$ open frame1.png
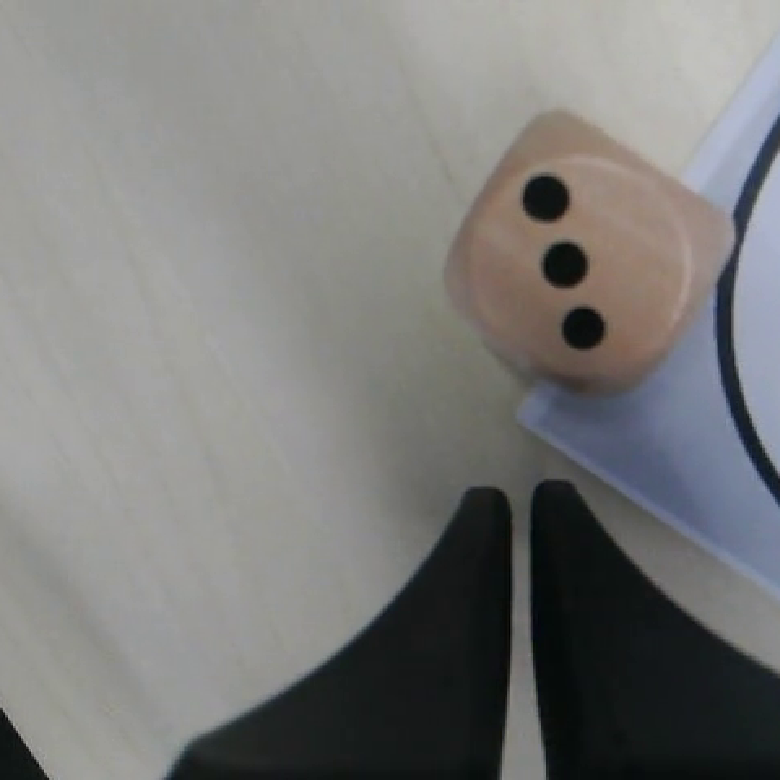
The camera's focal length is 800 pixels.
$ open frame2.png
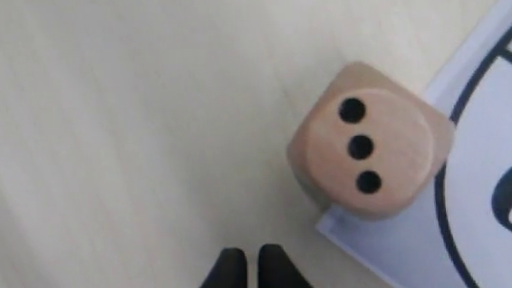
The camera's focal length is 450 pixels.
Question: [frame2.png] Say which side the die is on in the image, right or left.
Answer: right

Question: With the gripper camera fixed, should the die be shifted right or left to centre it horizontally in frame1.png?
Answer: left

